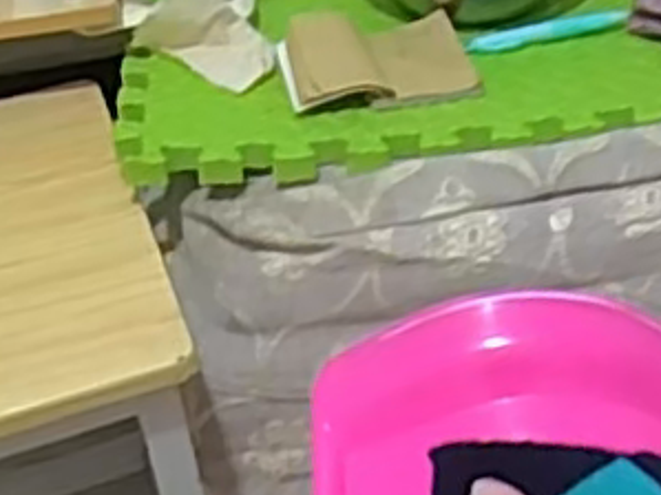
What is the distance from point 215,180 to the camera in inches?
31.64

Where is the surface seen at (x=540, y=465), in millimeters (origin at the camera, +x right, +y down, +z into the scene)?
(40, 41, 237)

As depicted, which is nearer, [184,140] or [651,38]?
[184,140]

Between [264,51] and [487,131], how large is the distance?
196 mm

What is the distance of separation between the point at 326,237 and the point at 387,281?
0.156 feet

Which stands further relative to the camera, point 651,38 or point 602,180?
point 651,38

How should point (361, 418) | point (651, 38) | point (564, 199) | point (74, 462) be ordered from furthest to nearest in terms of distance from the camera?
point (74, 462) > point (651, 38) > point (564, 199) > point (361, 418)

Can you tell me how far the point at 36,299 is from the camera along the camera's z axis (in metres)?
0.742

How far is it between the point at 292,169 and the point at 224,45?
0.170 m

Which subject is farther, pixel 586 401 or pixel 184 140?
pixel 184 140

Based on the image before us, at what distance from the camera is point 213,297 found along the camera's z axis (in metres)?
0.806

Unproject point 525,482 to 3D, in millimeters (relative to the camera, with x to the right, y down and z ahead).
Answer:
(37, 44, 234)

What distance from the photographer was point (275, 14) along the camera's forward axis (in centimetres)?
102.4

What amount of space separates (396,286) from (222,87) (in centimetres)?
20.6

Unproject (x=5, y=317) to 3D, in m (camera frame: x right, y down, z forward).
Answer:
(-0.188, 0.040, 0.731)

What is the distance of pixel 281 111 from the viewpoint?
841 millimetres

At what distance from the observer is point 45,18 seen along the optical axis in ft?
2.930

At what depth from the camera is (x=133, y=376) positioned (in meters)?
0.690

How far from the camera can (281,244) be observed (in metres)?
0.772

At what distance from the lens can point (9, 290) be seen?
2.481 feet

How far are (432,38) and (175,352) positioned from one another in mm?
342

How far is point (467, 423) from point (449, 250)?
1.668 ft

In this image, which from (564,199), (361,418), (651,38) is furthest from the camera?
(651,38)
